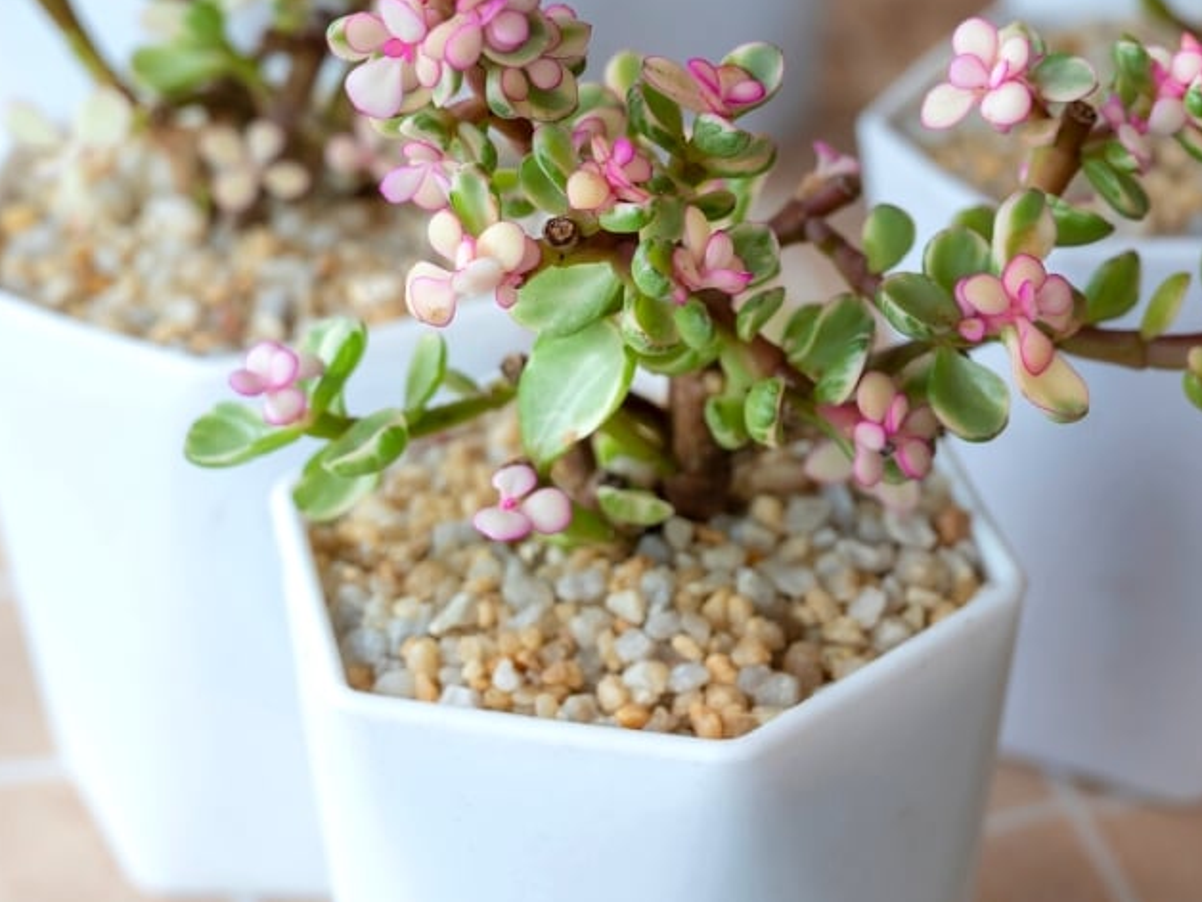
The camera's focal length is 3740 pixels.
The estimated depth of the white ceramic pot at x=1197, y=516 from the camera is 511 millimeters.
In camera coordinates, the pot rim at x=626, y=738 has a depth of 406 millimeters.
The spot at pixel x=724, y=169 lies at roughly 398 millimeters from the camera.
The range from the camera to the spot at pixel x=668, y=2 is 687 millimeters.
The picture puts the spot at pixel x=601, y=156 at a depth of 389 millimeters.
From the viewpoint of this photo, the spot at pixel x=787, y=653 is 430 millimeters away.
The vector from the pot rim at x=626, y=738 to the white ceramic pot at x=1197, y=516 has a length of 128 millimeters.
